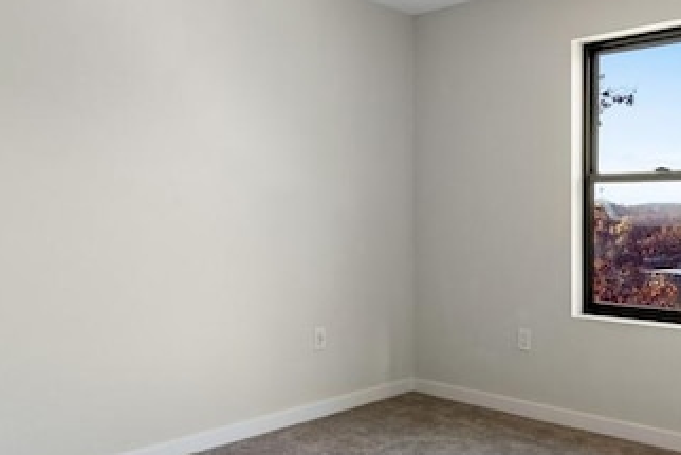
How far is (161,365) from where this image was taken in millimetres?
3601

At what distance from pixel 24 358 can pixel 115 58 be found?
138cm

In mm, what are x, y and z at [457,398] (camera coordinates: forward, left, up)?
(4523, -753, -1085)

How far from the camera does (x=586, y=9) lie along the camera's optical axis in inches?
151

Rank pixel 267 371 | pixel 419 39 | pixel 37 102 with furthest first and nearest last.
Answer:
pixel 419 39
pixel 267 371
pixel 37 102

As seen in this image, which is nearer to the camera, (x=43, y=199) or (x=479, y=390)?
(x=43, y=199)

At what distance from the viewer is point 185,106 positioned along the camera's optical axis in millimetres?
3677

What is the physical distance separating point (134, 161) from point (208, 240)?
0.55 metres

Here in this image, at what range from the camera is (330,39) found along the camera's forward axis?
14.2 feet

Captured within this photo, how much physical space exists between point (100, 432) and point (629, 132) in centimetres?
309

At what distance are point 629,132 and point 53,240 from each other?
296 centimetres

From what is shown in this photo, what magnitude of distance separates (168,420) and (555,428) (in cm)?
204

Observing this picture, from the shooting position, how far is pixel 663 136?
3725 mm

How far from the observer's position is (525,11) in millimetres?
4151

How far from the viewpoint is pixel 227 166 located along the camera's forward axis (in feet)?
12.6

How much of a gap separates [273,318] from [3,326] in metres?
1.39

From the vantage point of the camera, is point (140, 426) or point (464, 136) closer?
point (140, 426)

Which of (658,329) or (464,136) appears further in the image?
(464,136)

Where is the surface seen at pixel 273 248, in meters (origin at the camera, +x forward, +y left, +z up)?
(4.06, 0.36, -0.12)

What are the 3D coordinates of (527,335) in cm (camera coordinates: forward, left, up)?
(415, -111, -63)

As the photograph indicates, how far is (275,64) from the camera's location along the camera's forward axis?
406 cm

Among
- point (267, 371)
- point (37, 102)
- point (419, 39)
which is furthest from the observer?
point (419, 39)

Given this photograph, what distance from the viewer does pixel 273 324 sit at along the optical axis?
4.06 m
